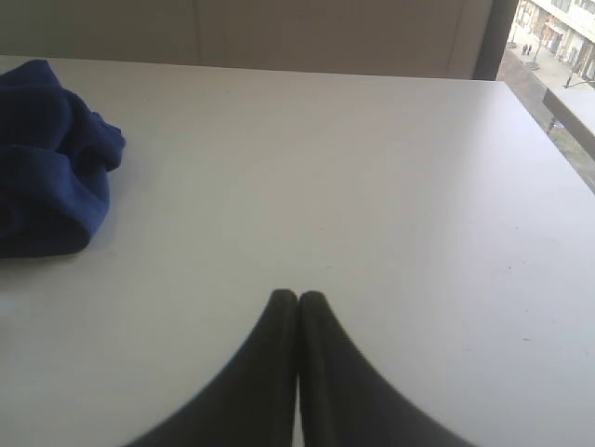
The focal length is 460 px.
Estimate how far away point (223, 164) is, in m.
0.473
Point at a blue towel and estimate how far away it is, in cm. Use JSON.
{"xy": [52, 195], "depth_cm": 31.7}
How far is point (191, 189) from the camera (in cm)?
43.3
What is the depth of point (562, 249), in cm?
37.8
